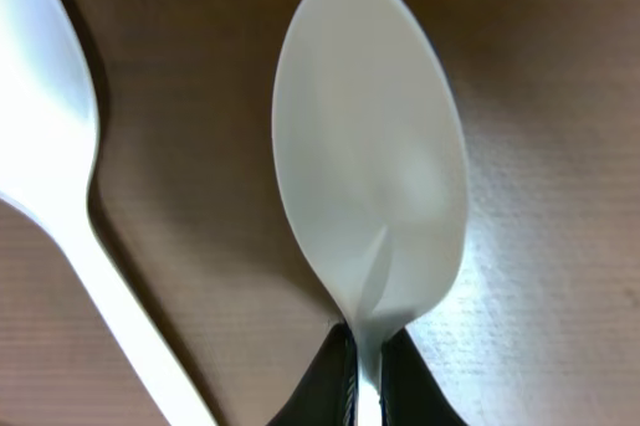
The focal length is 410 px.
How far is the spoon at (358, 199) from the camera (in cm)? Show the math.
Physical size ≈ 3.7 cm
Endpoints: (286, 212), (467, 182)
Size in the image = √((467 - 286)² + (212 - 182)²) = 183 px
Depth = focal length × physical size / size in the image = 410 × 3.7 / 183 = 8.3 cm
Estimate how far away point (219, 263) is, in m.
0.094
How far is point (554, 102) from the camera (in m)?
0.075
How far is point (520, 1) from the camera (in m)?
0.067
